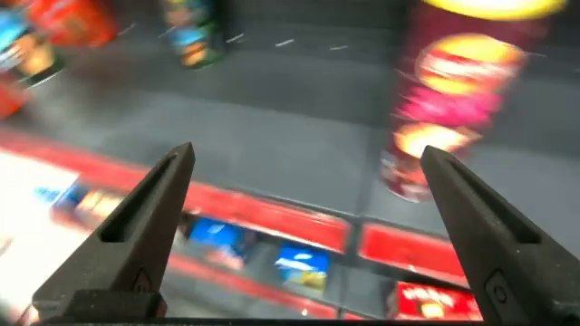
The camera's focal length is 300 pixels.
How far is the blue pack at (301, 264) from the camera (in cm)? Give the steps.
True size: about 9.1 cm
Opposite edges: (277, 259), (328, 271)
Size in the image = sqrt((328 - 277)^2 + (271 - 259)^2) = 52 px
Distance = focal length * true size / size in the image = 300 * 9.1 / 52 = 52.5 cm
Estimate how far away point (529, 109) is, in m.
0.362
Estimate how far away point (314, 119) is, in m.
0.424
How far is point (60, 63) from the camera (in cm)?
55.8
